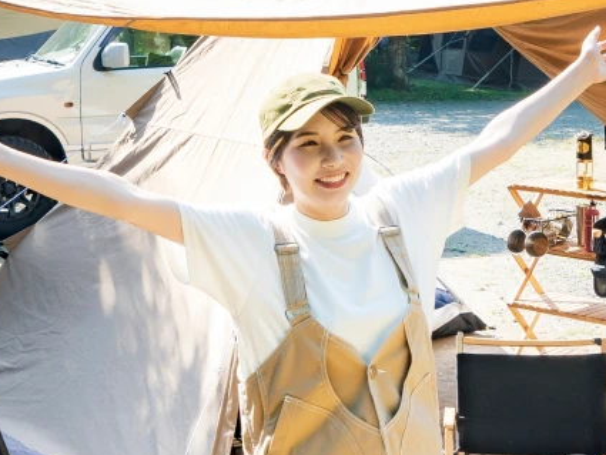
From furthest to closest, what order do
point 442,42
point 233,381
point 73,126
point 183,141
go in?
point 442,42
point 73,126
point 183,141
point 233,381

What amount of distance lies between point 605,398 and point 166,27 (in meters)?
2.25

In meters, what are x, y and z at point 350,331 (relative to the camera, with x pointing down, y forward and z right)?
(0.20, 2.31, 0.09)

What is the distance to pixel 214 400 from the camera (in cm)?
480

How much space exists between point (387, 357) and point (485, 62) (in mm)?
21607

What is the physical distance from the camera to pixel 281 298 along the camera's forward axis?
7.60 ft

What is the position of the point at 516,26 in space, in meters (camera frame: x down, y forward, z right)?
(-0.81, 4.85, 0.86)

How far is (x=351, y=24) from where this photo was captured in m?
3.85

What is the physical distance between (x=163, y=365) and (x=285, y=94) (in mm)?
2902

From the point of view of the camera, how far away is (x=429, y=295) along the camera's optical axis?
253cm

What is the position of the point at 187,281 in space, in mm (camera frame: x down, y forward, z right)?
(107, 2409, -230)

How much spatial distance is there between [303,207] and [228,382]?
8.02 feet

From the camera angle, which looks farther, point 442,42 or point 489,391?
point 442,42

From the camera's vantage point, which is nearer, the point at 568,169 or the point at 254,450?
the point at 254,450

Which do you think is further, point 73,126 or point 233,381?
point 73,126

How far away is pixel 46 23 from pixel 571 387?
101 inches

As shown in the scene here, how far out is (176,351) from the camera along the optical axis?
16.9 ft

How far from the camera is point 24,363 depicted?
6063 millimetres

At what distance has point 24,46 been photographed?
11.0 metres

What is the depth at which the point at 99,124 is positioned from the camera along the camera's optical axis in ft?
32.5

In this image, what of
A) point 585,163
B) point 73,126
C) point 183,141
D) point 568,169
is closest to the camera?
point 183,141

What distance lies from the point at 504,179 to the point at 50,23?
8.25 m

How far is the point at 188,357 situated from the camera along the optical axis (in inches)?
199
